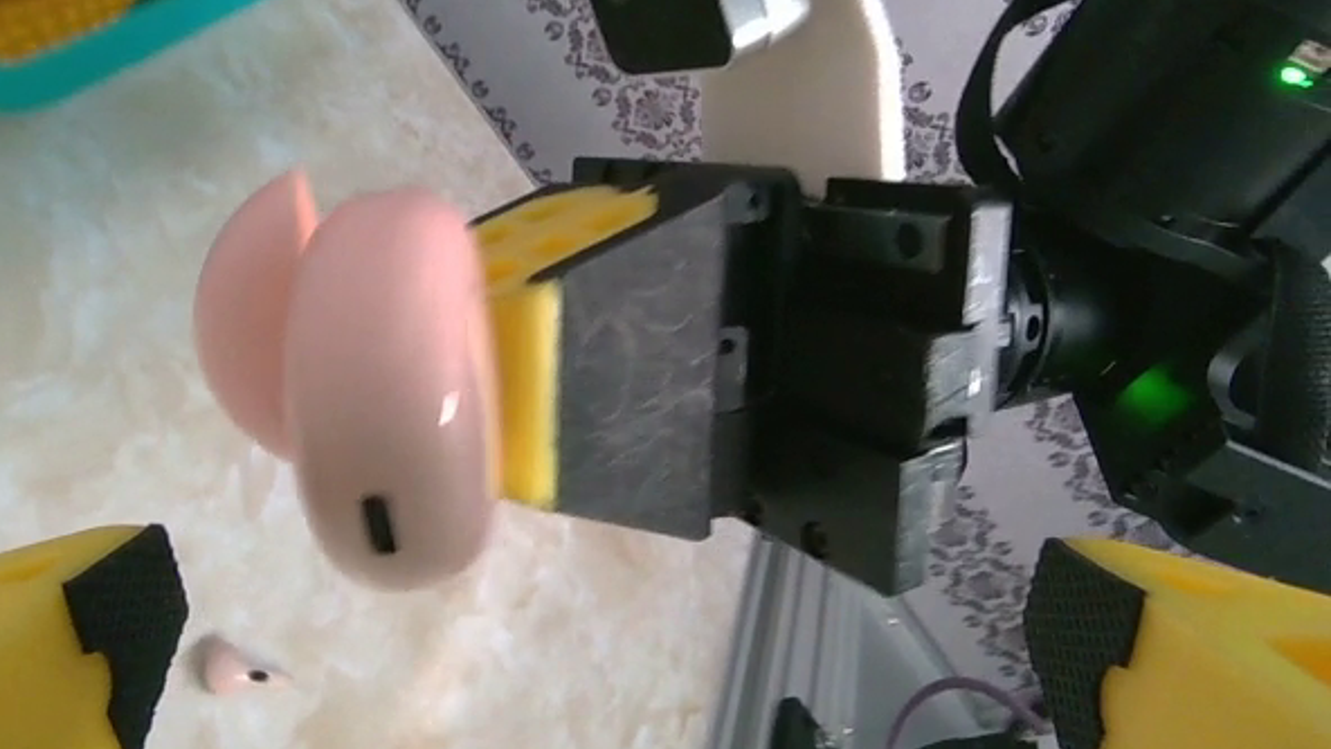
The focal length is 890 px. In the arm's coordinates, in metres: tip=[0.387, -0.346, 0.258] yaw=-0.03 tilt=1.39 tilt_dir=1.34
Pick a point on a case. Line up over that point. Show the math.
Case: at (376, 385)
Where the gripper would land: below the picture
Error right in the picture ≈ -0.028 m
Error up in the picture ≈ 0.012 m
Picture right, in the arm's axes = (cos(yaw), sin(yaw)) = (cos(-0.03), sin(-0.03)) = (1.000, -0.030)
Picture up, in the arm's axes = (-sin(yaw), cos(yaw)) = (0.030, 1.000)
Move = error right · picture right + error up · picture up = -0.028 · (1.000, -0.030) + 0.012 · (0.030, 1.000) = (-0.028, 0.013) m
Goal = tip + move = (0.387, -0.346) + (-0.028, 0.013) = (0.359, -0.333) m
Distance to move = √((-0.028)² + 0.013²) = 0.031 m
Lined up already (within 0.02 m)? 0.031 ≥ 0.02, so no
